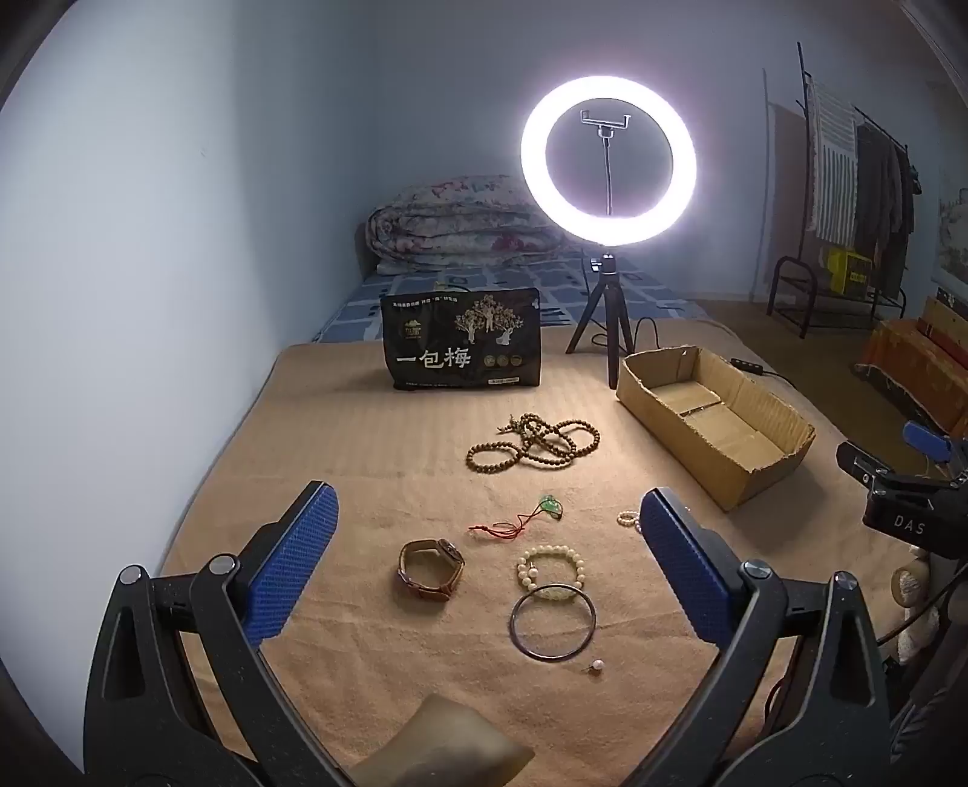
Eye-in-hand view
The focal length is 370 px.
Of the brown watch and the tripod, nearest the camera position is the brown watch.
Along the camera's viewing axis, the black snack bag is fifty-five centimetres out.
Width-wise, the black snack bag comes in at fourteen centimetres.
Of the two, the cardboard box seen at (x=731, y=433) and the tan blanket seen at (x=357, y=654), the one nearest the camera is the tan blanket.
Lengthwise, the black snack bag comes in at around twenty-three centimetres.
